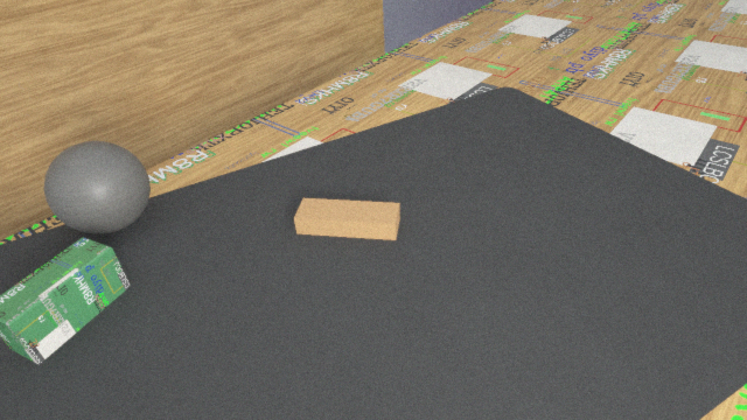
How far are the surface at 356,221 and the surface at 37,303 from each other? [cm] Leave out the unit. 16.1
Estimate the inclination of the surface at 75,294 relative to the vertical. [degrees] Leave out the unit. 0
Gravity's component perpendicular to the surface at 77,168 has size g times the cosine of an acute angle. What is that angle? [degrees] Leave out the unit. 34
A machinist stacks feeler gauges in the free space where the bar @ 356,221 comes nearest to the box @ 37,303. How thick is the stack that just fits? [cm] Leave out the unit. 9.6
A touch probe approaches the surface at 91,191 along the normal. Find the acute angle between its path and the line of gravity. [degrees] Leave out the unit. 64
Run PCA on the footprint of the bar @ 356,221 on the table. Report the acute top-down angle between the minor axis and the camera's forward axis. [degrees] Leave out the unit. 9
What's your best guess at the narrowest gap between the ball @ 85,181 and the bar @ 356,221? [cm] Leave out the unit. 9.4
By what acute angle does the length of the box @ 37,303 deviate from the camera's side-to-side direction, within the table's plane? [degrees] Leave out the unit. 64
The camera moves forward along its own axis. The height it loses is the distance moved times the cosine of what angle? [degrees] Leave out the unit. 53
